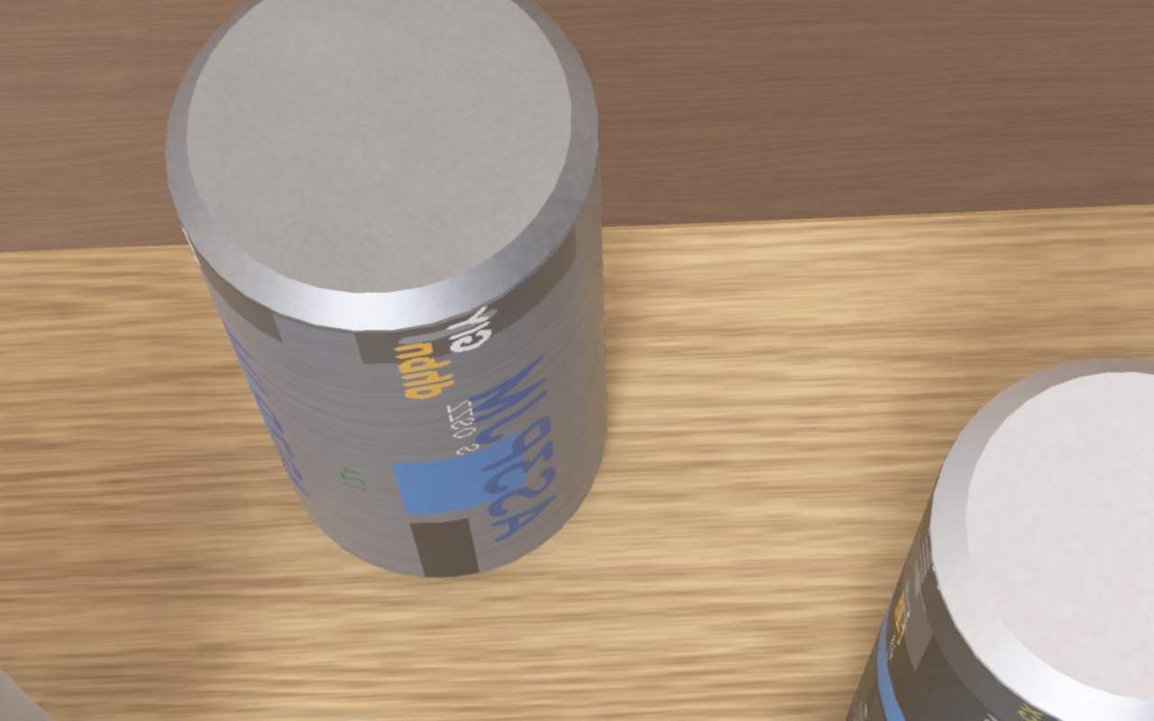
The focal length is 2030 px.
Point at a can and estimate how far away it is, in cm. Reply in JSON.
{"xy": [406, 264], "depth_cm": 29.4}
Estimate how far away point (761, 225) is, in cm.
43.4
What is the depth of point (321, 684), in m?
0.394
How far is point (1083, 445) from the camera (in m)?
0.267
